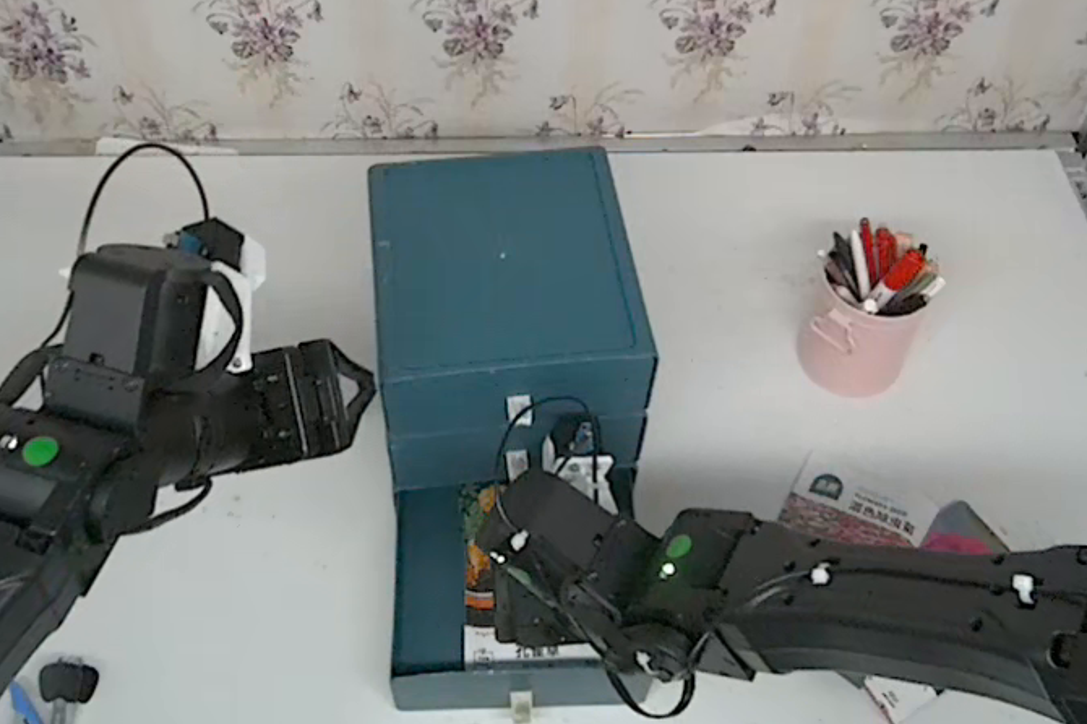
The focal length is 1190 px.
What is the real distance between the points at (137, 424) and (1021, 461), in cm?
75.9
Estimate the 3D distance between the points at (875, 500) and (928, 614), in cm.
45.7
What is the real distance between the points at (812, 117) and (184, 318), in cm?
84.8
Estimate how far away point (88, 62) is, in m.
1.180
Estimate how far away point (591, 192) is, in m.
0.888
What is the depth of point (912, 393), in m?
1.049
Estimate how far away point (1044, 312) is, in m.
1.097
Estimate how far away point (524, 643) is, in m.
0.765
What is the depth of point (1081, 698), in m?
0.446
